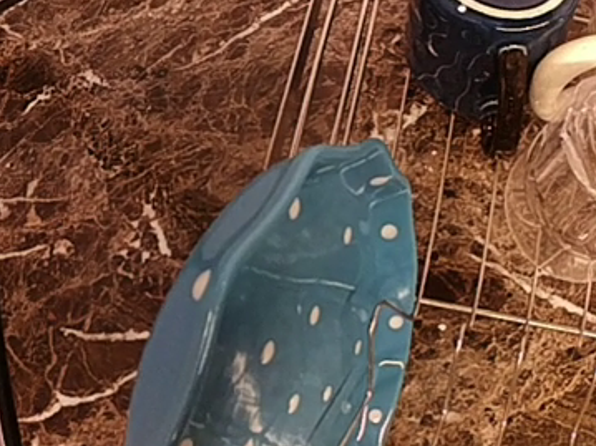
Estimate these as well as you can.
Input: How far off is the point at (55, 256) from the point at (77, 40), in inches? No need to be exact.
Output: 7 inches
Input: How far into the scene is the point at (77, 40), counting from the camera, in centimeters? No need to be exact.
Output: 41 centimeters
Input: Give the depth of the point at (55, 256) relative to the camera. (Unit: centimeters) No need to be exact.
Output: 36 centimeters
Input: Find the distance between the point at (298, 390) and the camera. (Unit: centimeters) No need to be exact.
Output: 22 centimeters
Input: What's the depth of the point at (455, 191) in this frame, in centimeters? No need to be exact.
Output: 33 centimeters
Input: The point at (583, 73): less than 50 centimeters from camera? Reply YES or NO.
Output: YES
